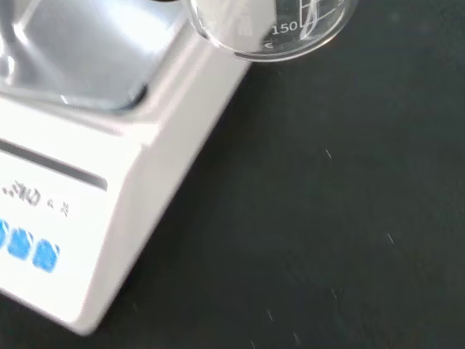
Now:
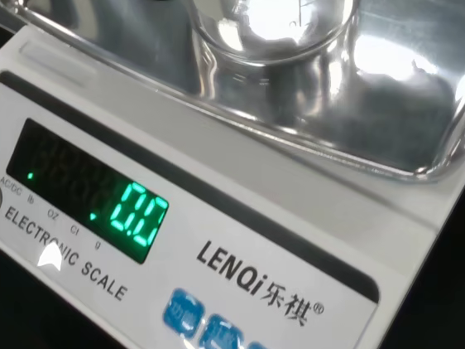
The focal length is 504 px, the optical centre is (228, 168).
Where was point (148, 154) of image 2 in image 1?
out of view
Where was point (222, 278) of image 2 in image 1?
[18, 200]
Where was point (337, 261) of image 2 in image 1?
[85, 171]
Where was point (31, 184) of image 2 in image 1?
out of view
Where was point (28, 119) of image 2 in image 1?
out of view
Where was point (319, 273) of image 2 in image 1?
[75, 181]
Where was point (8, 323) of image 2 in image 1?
out of view
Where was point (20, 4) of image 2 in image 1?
out of view
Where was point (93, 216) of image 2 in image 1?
out of view
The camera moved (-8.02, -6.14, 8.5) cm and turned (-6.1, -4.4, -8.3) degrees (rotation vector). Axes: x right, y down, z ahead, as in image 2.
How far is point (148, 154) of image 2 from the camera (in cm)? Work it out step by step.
Match in image 1: out of view, so can't triangulate
Depth ≈ 18.6 cm
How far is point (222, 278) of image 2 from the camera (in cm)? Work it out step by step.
Match in image 1: (18, 200)
Lens distortion: small
Without the rotation = (18, 200) rotated by (6.1, 4.4, 8.3) degrees = (63, 119)
Disparity in x = 63 − 222 = -159 px
Pixels from centre = 63 − 228 = -165 px
Depth = (focal length × move right − pixels from centre × move ahead) / disparity = (504 × (-8.02) − (-165) × 8.5) / (-159) = (-4042.08 − (-1402.5)) / (-159) = -2639.58 / (-159) = 16.6 cm
